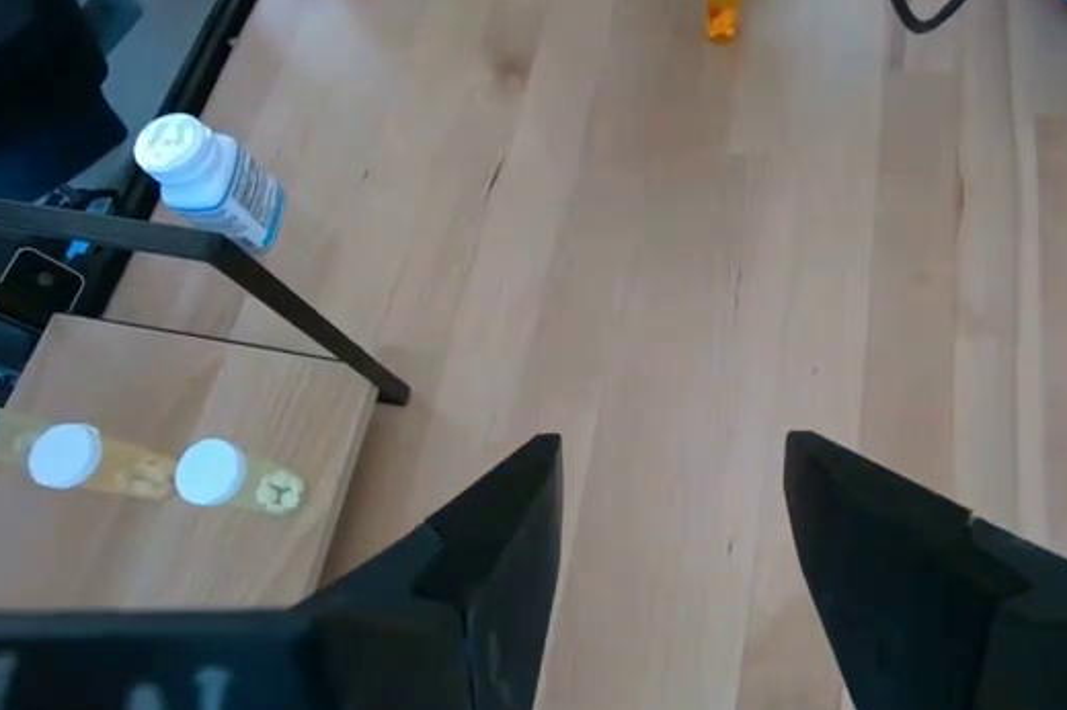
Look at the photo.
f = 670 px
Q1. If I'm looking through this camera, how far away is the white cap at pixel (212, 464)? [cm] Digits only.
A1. 26.9

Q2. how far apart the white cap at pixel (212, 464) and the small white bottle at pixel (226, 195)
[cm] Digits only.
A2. 18.8

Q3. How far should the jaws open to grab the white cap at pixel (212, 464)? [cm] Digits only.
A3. 2.8

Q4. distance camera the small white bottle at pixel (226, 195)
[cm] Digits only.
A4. 38.4

